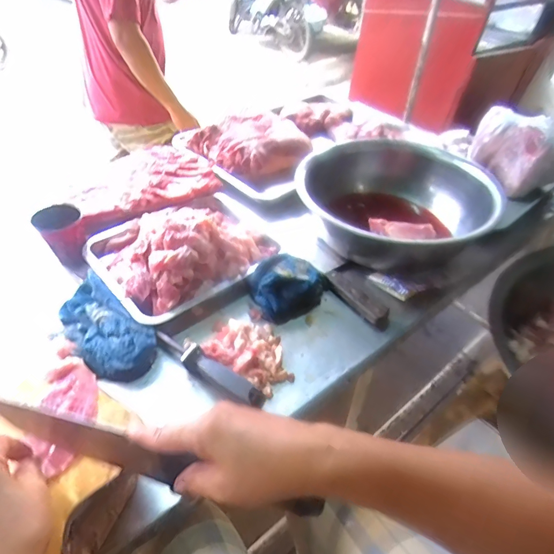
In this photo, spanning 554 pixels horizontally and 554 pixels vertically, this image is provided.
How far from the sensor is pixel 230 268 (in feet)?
2.260

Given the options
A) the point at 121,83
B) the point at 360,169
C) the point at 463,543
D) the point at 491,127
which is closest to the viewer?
the point at 463,543

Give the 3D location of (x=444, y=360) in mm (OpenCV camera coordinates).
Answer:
(613, 305, 1494)

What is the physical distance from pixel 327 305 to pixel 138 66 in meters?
1.007

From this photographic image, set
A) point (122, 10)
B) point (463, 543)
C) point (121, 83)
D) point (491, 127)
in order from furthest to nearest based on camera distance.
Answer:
point (121, 83) → point (122, 10) → point (491, 127) → point (463, 543)

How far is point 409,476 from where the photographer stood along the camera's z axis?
29.7 centimetres

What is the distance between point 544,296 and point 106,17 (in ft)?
4.700

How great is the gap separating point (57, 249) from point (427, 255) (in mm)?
641

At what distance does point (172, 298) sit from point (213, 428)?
14.46 inches

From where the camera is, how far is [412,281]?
0.705 metres

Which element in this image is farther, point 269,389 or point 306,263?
point 306,263

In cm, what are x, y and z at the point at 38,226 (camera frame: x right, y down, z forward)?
(-40.7, -8.6, 69.7)

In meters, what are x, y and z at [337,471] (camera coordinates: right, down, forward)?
(0.043, 0.136, 0.285)

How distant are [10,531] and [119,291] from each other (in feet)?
1.365

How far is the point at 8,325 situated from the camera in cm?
74.3

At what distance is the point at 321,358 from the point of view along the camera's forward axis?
0.618m

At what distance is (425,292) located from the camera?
27.58 inches

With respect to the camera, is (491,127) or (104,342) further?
(491,127)

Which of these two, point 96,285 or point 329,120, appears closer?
point 96,285

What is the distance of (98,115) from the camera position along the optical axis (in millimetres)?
1432

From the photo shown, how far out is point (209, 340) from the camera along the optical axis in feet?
2.070

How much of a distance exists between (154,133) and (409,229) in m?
1.058

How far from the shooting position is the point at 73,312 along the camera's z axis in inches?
25.56
